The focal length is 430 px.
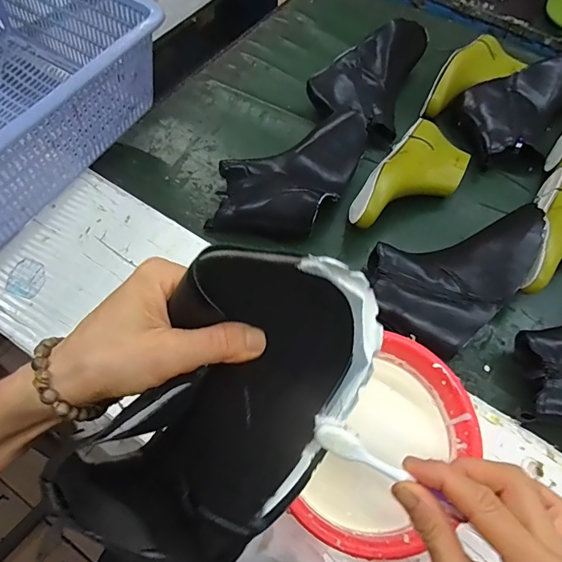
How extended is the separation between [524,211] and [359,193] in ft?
0.713

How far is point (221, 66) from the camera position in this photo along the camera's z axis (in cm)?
81.3

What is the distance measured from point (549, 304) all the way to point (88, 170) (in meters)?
0.656

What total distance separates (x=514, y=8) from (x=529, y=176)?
1.354ft

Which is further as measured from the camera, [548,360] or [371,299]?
[548,360]

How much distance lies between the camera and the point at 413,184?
608mm

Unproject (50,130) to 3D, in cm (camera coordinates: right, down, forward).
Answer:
(-26.4, -17.3, 48.8)

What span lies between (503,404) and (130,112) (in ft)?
2.049

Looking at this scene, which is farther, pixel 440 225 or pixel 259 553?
pixel 440 225

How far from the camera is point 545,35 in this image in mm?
837

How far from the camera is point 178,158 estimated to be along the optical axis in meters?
0.685

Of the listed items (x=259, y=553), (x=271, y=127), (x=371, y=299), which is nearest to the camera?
(x=371, y=299)

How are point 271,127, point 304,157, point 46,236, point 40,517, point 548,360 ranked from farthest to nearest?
point 40,517
point 271,127
point 304,157
point 46,236
point 548,360

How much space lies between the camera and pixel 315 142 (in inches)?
25.33

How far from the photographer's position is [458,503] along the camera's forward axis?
24.6 cm

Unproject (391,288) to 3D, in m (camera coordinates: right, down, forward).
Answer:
(0.133, 0.009, 0.515)

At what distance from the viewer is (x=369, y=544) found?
1.152 feet

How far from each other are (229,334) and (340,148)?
1.553 feet

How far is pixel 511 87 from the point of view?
715mm

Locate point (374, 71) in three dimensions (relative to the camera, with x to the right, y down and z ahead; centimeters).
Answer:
(15.8, -35.4, 72.1)

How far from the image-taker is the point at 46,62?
2.267 ft

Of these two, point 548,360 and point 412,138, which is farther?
point 412,138

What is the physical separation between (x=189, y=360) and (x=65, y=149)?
422mm
